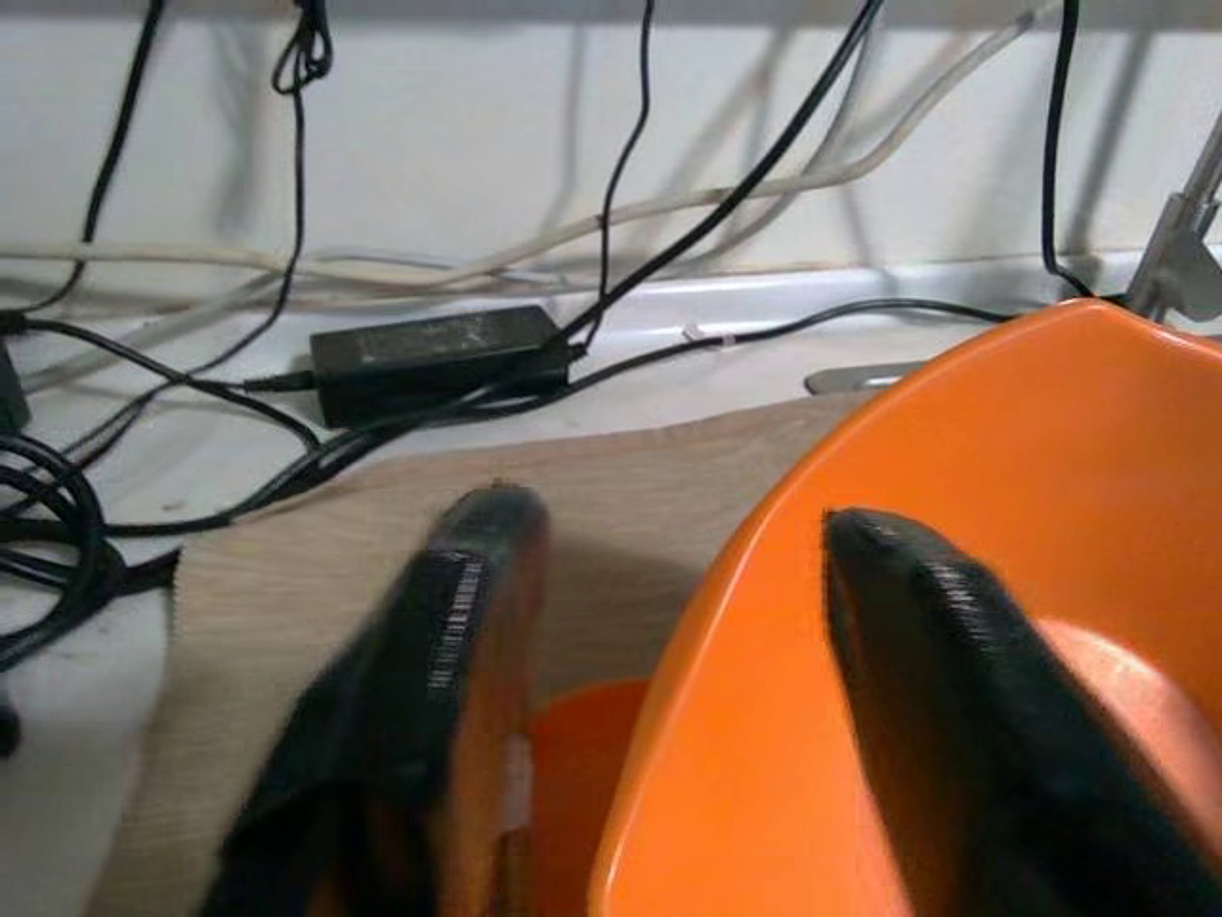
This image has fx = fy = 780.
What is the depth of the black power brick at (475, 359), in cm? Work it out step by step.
Real size ≈ 13.6 cm
Edges: (314, 383), (569, 346)
Apparent size = √((569 - 314)² + (383 - 346)²) = 258 px
Depth = focal length · real size / apparent size = 780 · 13.6 / 258 = 41.1 cm
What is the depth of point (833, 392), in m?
0.443
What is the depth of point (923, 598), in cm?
7.4
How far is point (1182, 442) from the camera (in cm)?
18.4
